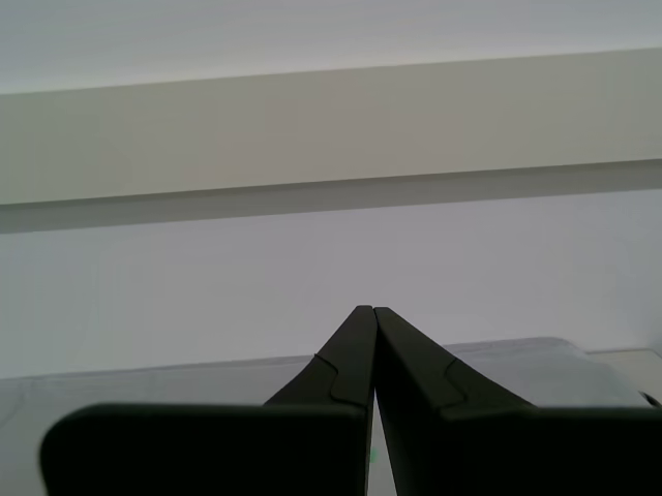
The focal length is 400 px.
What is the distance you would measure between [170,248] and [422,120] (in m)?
0.350

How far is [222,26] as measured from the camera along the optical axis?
0.414 meters

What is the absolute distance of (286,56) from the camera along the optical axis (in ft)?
1.389

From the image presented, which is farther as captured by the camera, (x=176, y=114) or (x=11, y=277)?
(x=11, y=277)

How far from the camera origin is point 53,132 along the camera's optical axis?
1.395ft

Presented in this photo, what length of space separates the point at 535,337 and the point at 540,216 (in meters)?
0.186

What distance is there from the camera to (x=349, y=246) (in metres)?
0.523

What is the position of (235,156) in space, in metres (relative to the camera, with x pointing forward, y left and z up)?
(0.431, 0.111, 0.101)

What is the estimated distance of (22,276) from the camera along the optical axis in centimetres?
53.6

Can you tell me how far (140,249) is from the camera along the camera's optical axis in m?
0.523

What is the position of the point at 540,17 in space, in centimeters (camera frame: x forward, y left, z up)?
(40.9, -20.5, 23.9)

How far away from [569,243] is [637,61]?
21.5 cm

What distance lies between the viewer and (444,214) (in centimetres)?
50.4

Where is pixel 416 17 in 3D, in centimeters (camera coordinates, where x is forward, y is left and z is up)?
(40.9, -7.8, 23.9)

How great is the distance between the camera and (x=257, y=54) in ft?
1.387

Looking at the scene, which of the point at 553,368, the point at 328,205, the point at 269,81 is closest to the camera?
the point at 269,81

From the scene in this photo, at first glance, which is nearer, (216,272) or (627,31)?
(627,31)

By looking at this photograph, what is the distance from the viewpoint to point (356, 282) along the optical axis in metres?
0.547

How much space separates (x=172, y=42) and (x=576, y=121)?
0.432 metres

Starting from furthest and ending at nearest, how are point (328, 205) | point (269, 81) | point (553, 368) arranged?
1. point (553, 368)
2. point (328, 205)
3. point (269, 81)

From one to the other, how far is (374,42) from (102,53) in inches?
11.33

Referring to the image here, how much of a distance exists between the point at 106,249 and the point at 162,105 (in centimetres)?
22.2
